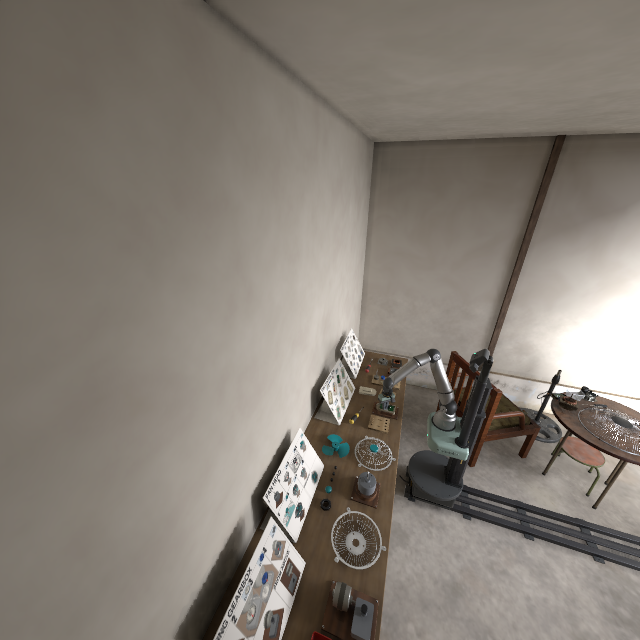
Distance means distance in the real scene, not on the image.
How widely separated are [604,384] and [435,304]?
188.3cm

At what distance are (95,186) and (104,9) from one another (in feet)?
0.912

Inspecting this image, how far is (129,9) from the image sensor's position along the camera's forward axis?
1.588 ft

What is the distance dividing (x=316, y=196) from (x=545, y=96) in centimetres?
113.0

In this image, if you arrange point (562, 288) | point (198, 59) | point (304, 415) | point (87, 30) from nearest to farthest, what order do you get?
point (87, 30), point (198, 59), point (304, 415), point (562, 288)

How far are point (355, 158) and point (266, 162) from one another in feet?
4.586

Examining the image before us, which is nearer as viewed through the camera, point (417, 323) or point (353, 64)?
point (353, 64)

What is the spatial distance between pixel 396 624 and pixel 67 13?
269.1 centimetres

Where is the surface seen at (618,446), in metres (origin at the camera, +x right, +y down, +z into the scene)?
(2.114, 0.896, 1.963)

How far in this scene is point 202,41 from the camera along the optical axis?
0.637 metres

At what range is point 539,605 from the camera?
5.629ft

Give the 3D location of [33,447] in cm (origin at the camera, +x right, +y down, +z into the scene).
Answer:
(-46.2, 20.6, 44.7)

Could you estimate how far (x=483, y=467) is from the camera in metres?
2.553

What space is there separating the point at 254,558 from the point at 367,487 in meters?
0.636

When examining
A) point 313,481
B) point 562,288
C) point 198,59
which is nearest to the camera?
point 198,59

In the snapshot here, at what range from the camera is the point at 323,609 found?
3.598ft

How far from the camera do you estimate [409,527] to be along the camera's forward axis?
210.1 cm

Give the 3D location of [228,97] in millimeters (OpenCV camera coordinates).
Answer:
(-245, -596, 742)

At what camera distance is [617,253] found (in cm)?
242.1

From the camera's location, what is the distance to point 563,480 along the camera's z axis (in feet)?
8.027

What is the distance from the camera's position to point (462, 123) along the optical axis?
6.020 ft

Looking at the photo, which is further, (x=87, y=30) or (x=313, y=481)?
(x=313, y=481)

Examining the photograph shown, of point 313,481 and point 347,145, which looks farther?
point 347,145
